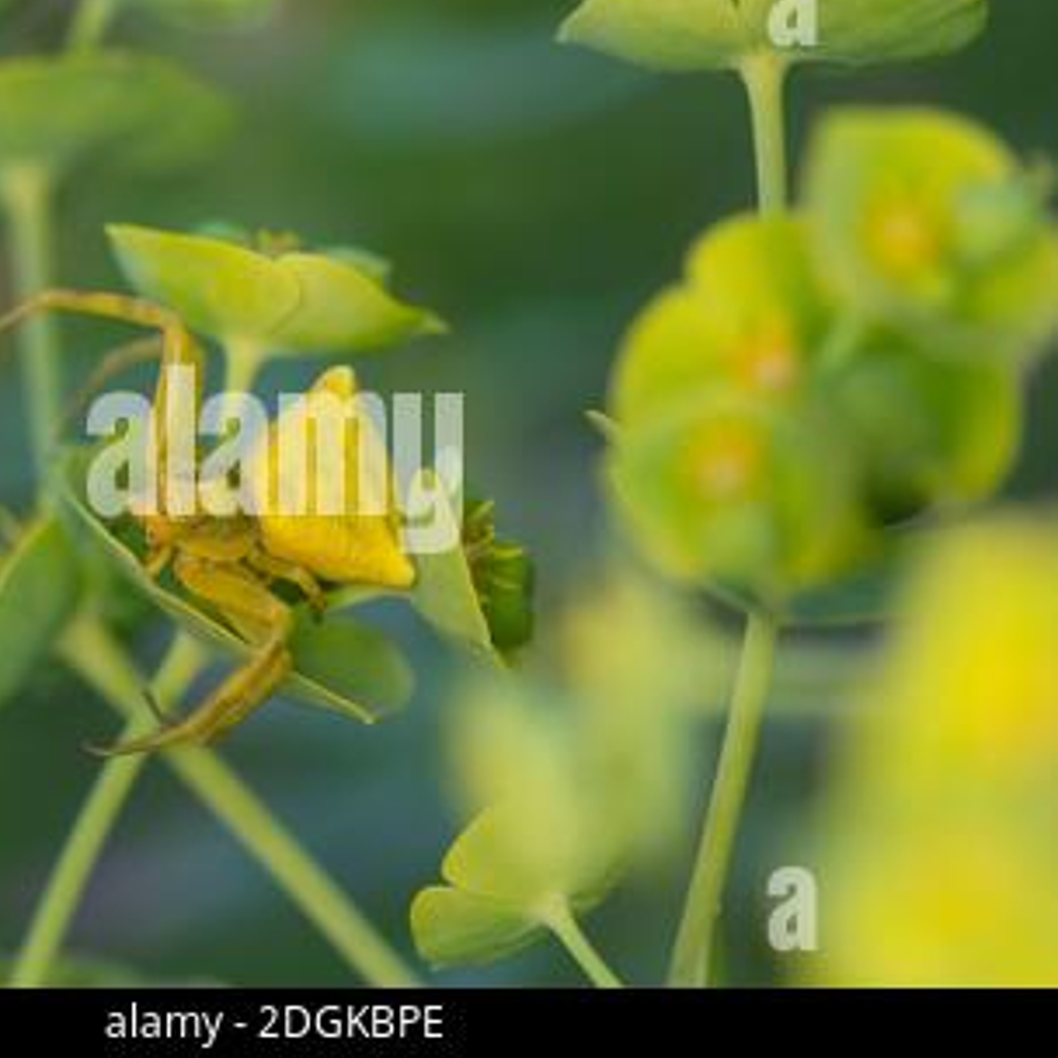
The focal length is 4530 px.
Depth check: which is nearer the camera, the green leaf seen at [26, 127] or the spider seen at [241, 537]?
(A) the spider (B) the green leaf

A

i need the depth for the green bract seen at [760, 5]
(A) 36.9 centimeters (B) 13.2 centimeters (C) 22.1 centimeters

B

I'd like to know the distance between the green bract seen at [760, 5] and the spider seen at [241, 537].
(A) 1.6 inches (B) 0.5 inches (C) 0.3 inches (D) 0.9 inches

D

